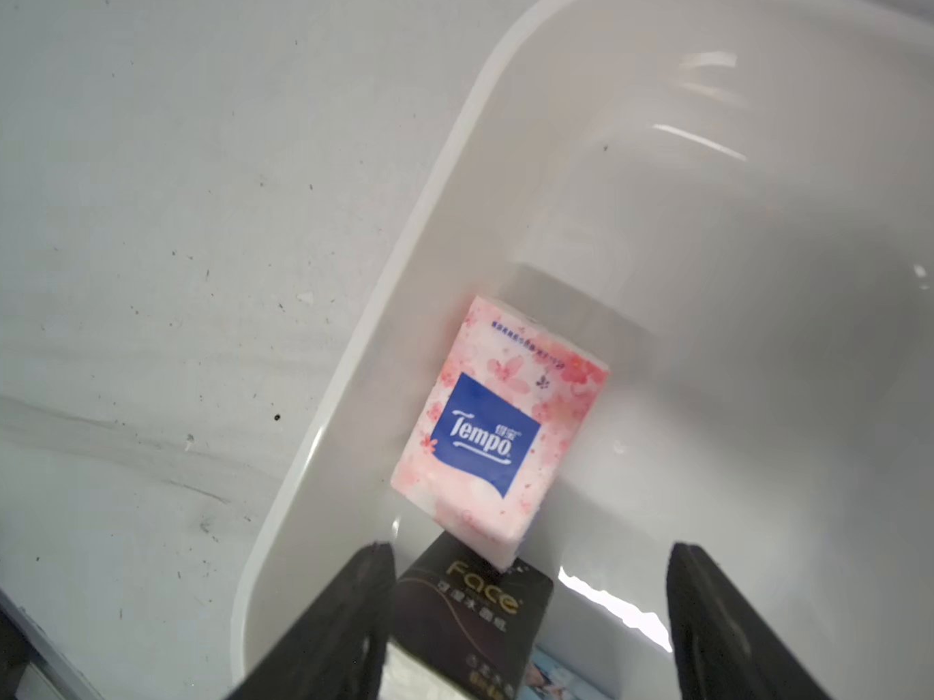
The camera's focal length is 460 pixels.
How far does the arm still need to advance before the fingertips are even with the pink packet located at (498, 423)? In meters, please.
Answer: 0.061
Need the left-right offset of the pink packet located at (498, 423) wrt the fingertips. In meters, please. Positive means left.
Answer: +0.012
